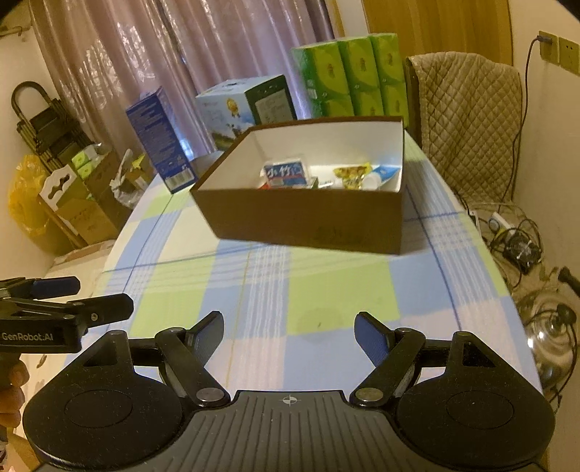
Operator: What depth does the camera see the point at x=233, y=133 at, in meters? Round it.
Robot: About 0.68 m.
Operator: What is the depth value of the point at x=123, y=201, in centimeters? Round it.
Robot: It's about 117 cm away.
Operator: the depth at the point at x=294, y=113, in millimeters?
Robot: Close to 637 mm.
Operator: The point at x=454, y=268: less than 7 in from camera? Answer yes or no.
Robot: No
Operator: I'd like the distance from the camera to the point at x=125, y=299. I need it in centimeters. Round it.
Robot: The depth is 17 cm.
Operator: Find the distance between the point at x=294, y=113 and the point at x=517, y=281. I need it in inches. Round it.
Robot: Roughly 31 in in a straight line.
